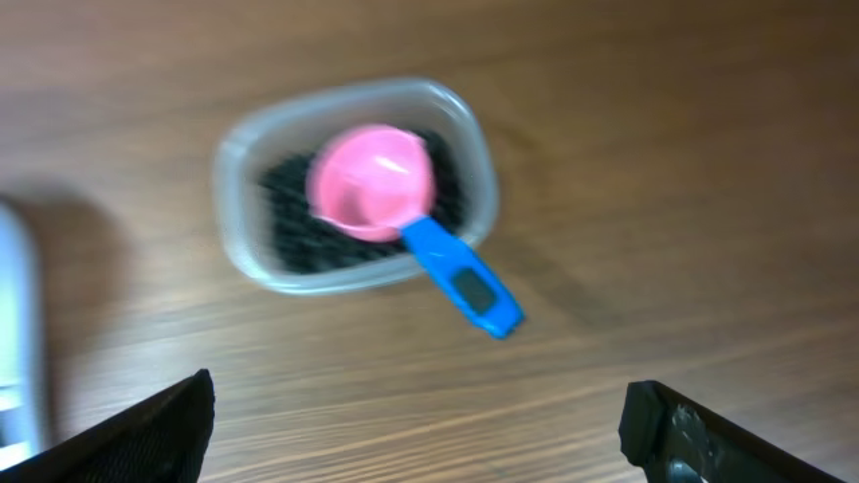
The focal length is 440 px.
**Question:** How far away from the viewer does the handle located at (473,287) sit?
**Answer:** 22.8 centimeters.

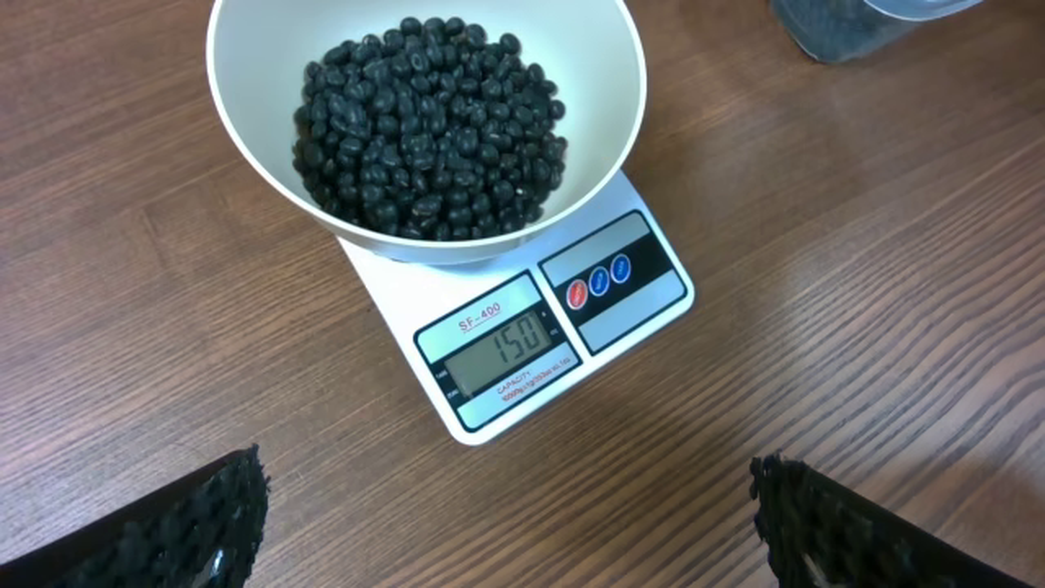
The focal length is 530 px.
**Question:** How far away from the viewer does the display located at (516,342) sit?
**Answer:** 26.5 centimeters.

